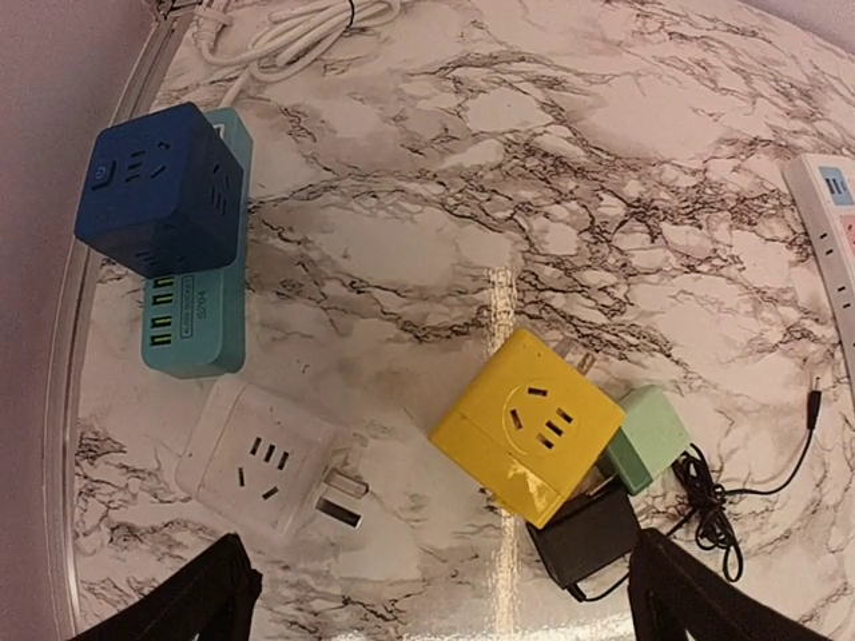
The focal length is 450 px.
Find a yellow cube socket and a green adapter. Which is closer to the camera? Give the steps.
Yellow cube socket: at (532, 423), depth: about 16.8 cm
Green adapter: at (651, 437), depth: about 20.0 cm
Depths: 16.8 < 20.0
Closer: yellow cube socket
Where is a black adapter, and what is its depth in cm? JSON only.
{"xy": [595, 528], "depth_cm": 19.1}
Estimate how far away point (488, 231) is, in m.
0.25
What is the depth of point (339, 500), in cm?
21.3
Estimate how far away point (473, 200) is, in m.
0.26
